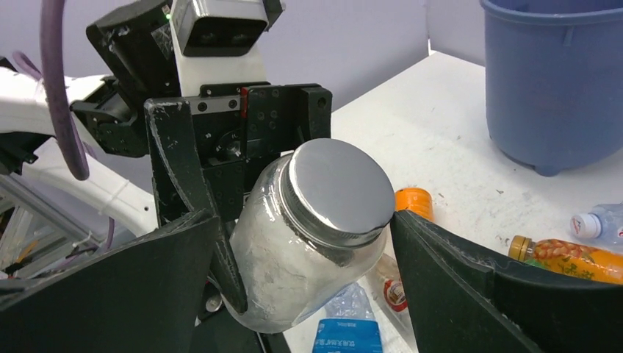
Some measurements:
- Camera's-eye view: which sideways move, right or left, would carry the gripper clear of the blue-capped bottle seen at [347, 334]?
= left
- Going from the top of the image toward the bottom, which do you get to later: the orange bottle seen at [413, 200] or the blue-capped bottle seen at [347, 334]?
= the blue-capped bottle
